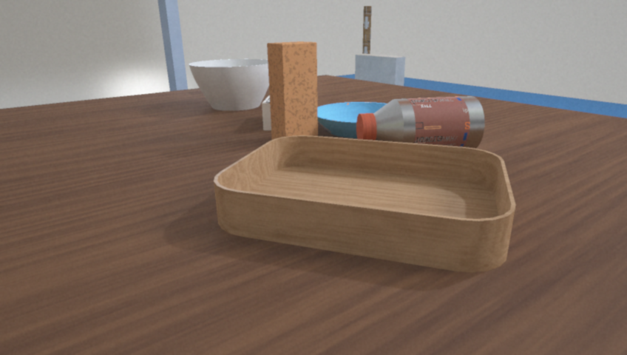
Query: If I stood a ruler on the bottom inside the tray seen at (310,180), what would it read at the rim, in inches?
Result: 1
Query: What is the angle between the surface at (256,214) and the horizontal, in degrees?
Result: 90
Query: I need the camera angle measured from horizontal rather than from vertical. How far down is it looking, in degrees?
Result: 21
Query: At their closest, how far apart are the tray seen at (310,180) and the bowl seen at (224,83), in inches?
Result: 11
